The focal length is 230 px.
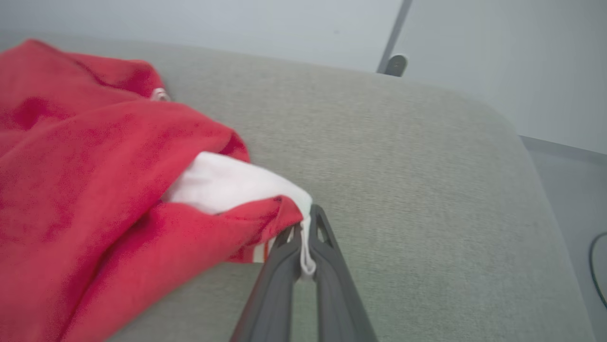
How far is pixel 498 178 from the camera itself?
234 mm

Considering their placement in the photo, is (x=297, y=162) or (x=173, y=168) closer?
(x=173, y=168)

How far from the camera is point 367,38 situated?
1.437 ft

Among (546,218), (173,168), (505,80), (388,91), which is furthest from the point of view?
(505,80)

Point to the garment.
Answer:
(95, 189)

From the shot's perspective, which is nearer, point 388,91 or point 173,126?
point 173,126

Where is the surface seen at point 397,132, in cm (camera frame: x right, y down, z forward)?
(10.5, -4.2, 25.6)

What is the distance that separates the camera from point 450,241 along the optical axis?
0.192 meters

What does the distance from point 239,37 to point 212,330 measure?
0.483 m

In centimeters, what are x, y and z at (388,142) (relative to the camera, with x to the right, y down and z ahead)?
(9.1, -3.0, 24.6)

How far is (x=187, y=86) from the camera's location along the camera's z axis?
0.856ft

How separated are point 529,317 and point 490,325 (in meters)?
0.036

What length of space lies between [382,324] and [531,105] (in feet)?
2.172

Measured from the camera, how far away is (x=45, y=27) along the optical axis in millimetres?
454

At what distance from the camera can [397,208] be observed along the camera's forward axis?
0.203 meters

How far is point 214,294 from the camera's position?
148 mm

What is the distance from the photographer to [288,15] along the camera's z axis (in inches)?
16.36

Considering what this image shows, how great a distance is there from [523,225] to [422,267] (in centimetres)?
11.5
